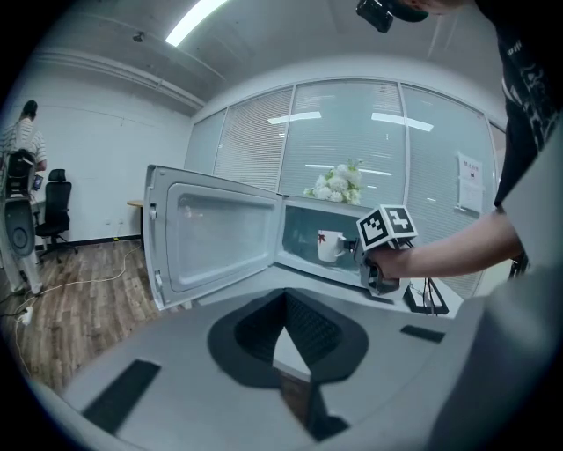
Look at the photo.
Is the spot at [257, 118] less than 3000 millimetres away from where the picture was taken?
yes
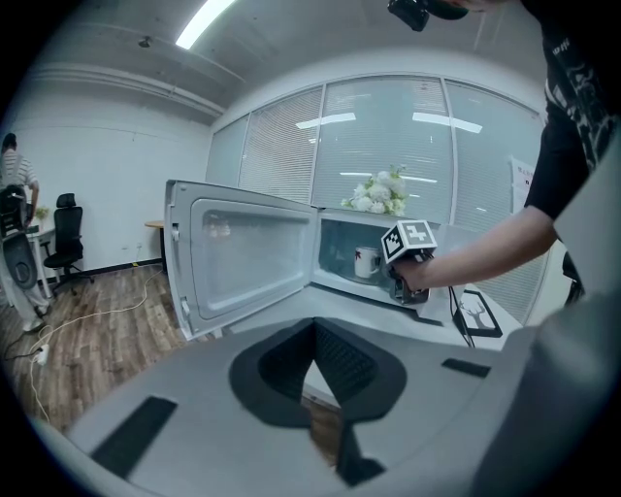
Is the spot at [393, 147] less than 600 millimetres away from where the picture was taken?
no
